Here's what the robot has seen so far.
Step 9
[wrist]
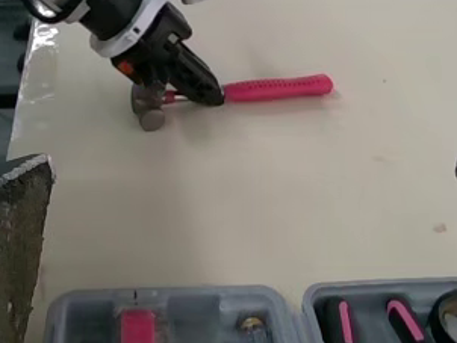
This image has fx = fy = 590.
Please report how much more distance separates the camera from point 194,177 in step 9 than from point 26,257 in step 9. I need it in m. 0.325
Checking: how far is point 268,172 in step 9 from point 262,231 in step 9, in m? 0.062
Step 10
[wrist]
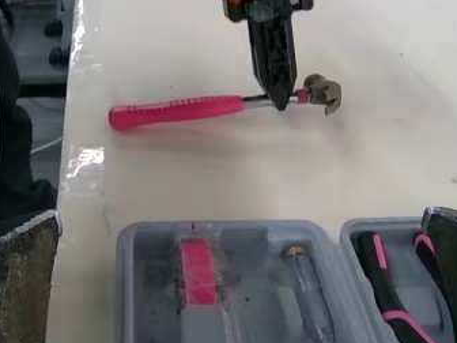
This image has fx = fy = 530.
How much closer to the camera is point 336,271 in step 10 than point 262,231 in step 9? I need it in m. 0.088
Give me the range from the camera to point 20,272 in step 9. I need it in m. 0.085
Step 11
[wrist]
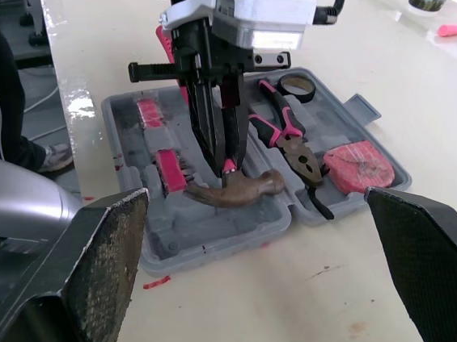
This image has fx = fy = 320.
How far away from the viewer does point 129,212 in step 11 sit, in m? 0.086
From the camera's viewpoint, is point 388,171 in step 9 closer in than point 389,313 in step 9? no
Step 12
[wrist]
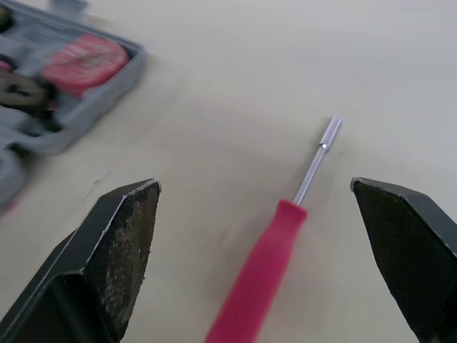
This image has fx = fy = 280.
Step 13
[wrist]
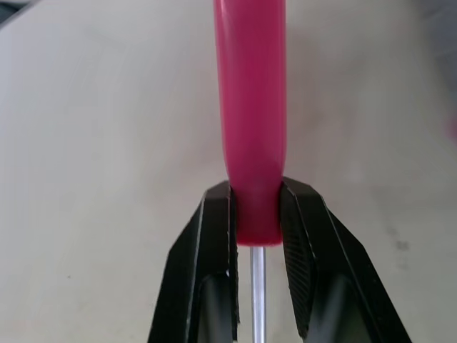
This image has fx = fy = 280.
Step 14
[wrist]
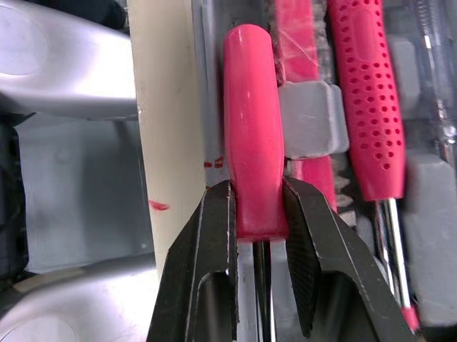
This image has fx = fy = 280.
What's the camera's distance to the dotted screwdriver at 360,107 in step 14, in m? 0.108
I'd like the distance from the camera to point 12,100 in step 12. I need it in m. 0.200
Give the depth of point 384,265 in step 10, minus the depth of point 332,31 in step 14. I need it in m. 0.176
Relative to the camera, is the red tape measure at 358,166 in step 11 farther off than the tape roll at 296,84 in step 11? no
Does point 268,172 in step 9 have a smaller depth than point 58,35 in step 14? no
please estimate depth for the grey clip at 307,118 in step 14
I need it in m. 0.106
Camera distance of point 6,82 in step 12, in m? 0.210
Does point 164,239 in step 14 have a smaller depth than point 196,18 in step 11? yes
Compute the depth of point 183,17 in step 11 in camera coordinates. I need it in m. 0.195
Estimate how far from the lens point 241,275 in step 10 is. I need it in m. 0.298
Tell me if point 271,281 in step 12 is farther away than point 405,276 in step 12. yes
